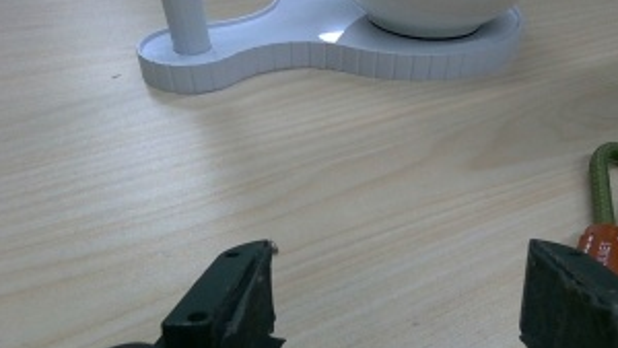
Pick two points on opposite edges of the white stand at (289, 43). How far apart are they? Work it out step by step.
Physical size ≈ 22.1 cm
Endpoints: (143, 43), (518, 43)
Apparent size = 518 − 143 = 375 px
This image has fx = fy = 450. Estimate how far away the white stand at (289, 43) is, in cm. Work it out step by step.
Distance = focal length × physical size ÷ apparent size = 450 × 22.1 ÷ 375 = 26.5 cm
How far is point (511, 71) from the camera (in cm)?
27.2
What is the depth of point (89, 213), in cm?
16.7
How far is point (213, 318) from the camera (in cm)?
6.6
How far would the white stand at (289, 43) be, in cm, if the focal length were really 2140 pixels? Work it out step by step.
Distance = focal length × physical size ÷ apparent size = 2140 × 22.1 ÷ 375 = 126.1 cm
